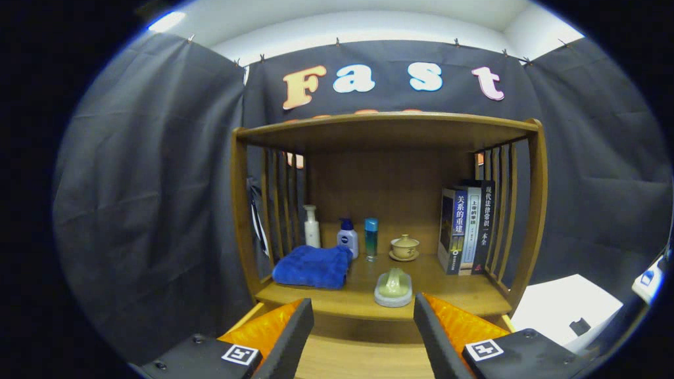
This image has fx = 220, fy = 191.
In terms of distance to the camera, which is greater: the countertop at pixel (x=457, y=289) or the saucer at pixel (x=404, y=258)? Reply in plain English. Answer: Of the countertop at pixel (x=457, y=289) and the saucer at pixel (x=404, y=258), the one farther from the camera is the saucer.
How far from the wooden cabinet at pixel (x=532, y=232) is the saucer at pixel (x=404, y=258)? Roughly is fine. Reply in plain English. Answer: The Euclidean distance from the saucer at pixel (x=404, y=258) to the wooden cabinet at pixel (x=532, y=232) measures 40 centimeters.
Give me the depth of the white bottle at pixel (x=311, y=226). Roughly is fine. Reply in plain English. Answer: Relative to the camera, the white bottle at pixel (x=311, y=226) sits at a depth of 67 centimeters.
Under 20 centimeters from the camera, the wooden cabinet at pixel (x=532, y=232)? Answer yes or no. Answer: no
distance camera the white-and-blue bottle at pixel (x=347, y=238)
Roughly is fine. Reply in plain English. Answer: From the viewpoint of this photo, the white-and-blue bottle at pixel (x=347, y=238) is 64 centimeters away.
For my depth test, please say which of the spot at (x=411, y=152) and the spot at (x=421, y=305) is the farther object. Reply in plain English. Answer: Measured from the camera, the farther of the spot at (x=411, y=152) and the spot at (x=421, y=305) is the spot at (x=411, y=152).
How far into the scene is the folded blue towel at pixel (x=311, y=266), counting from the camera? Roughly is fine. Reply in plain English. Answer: The z-distance from the camera to the folded blue towel at pixel (x=311, y=266) is 47 centimeters.
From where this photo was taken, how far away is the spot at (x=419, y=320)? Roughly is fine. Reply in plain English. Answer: The camera sees the spot at (x=419, y=320) at a depth of 11 centimeters.
